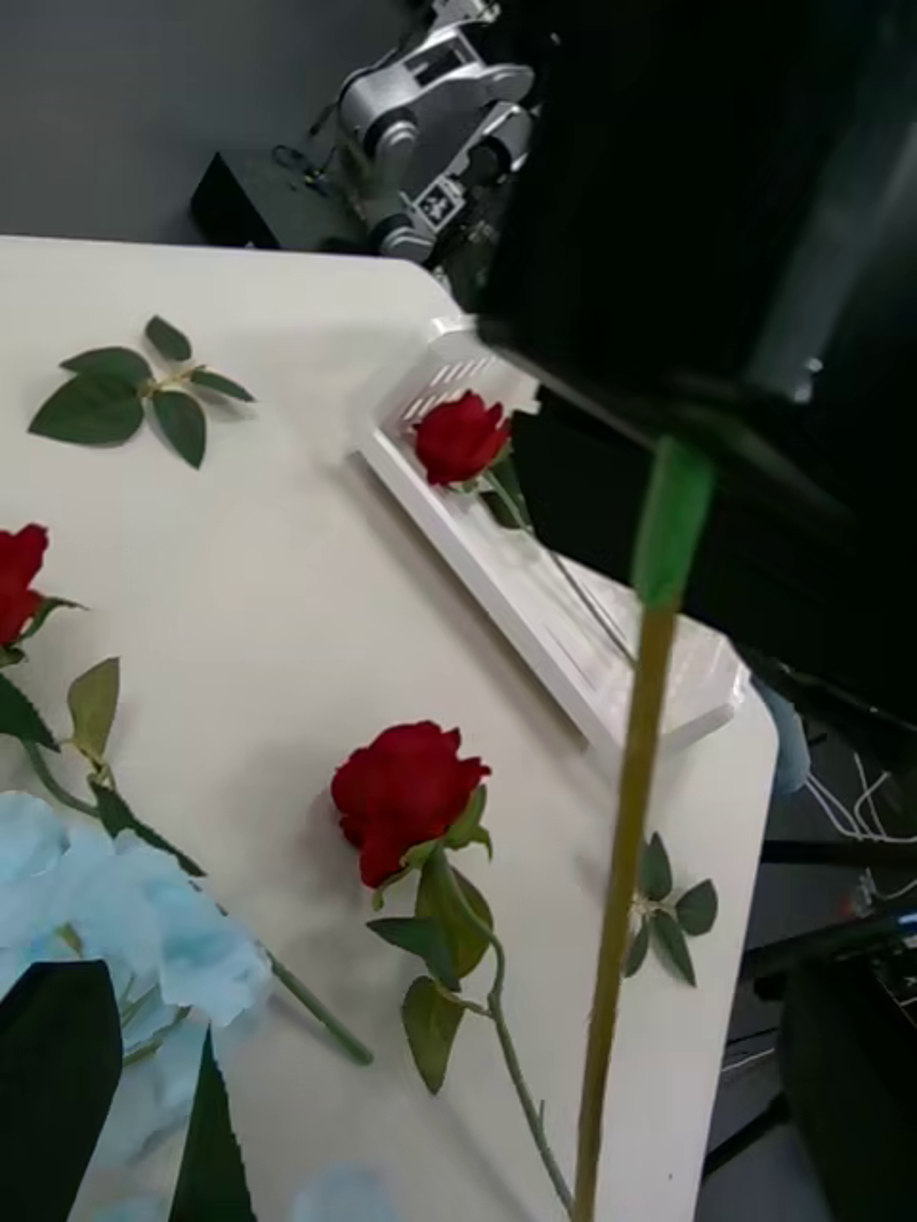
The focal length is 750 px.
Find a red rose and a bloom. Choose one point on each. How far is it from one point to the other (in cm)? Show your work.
Red rose: pixel (400, 791), depth ≈ 37.3 cm
Bloom: pixel (29, 541), depth ≈ 29.9 cm
Offset across the image ≈ 18.6 cm
Depth offset = 37.3 − 29.9 = 7.4 cm
Total distance = √(offset across the image² + depth offset²) = √(18.6² + 7.4²) = 20.0 cm
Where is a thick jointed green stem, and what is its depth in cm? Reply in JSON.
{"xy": [495, 1003], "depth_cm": 39.7}
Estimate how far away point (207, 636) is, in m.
0.413
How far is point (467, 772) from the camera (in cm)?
39.4
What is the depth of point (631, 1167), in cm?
41.5
